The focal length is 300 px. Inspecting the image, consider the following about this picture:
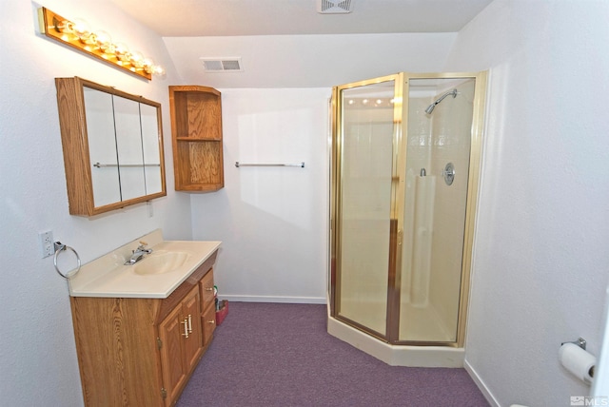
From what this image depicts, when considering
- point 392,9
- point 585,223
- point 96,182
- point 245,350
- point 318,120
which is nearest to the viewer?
point 585,223

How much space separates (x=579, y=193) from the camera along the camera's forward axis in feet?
4.06

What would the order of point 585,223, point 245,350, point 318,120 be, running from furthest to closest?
point 318,120 > point 245,350 > point 585,223

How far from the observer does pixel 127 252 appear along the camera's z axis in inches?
77.9

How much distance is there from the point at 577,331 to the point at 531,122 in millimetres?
985

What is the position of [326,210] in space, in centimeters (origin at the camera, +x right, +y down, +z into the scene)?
(23, 7, 301)

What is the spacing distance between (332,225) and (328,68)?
140cm

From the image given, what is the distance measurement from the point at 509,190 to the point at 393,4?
1360 millimetres

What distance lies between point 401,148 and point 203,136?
6.11 ft

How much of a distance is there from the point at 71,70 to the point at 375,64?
86.2 inches

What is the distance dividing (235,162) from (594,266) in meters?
2.67

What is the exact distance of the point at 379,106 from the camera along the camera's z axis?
2.41 meters

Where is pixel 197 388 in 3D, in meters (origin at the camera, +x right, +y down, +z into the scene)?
(-0.72, 1.24, 2.00)

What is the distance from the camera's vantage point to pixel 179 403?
74.0 inches

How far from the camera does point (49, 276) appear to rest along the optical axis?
143cm

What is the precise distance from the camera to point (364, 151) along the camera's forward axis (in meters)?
2.57

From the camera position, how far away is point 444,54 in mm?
2510

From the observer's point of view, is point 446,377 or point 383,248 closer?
point 446,377

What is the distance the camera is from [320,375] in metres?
2.12

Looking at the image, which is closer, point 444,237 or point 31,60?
point 31,60

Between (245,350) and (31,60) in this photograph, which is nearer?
(31,60)

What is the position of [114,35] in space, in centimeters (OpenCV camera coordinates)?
(-120, -106, 189)

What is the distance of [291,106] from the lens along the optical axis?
9.53ft
